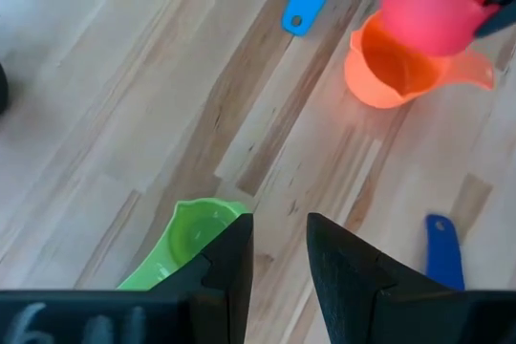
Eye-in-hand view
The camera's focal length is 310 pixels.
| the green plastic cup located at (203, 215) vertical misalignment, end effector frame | down: 2.5 in |
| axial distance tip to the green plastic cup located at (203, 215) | 5.3 in |
